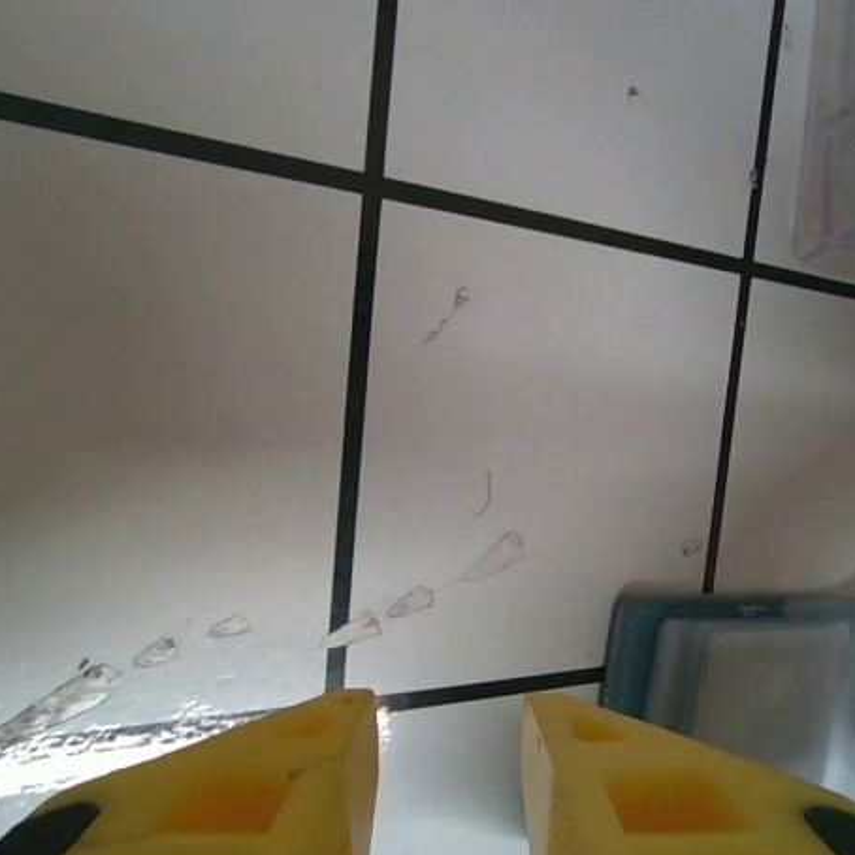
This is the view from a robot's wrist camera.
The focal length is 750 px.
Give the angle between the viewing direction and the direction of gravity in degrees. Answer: 27
